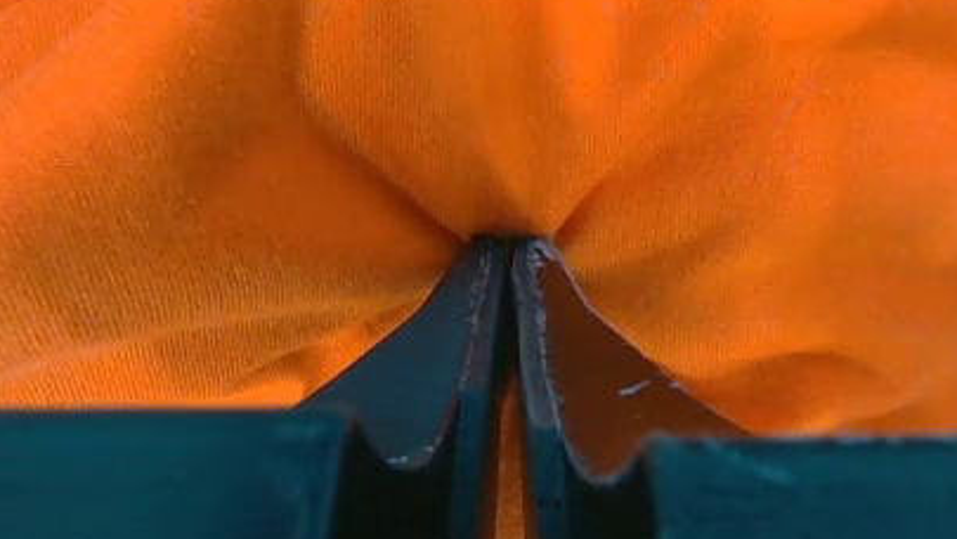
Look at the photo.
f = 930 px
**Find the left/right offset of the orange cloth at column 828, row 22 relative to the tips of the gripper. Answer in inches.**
1.8 in to the right.

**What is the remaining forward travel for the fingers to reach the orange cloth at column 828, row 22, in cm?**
Roughly 1.5 cm.

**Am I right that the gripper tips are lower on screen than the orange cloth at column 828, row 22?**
Yes.

